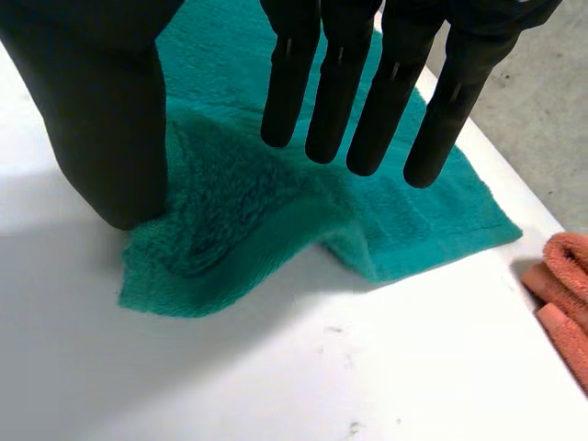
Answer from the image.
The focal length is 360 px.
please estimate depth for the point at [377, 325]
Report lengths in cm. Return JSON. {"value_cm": 16.0}
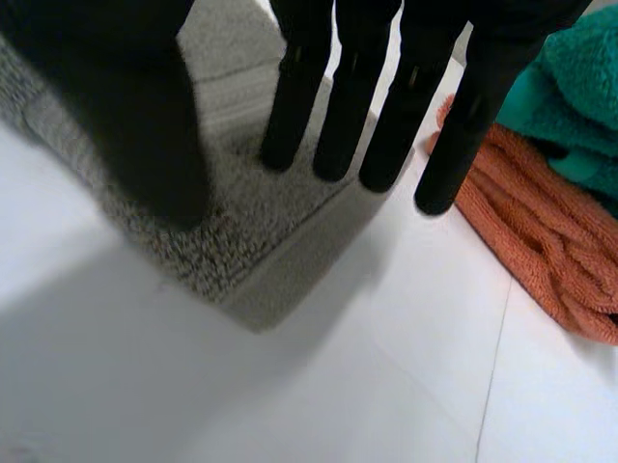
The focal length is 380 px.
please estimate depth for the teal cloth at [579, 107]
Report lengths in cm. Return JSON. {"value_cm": 18.7}
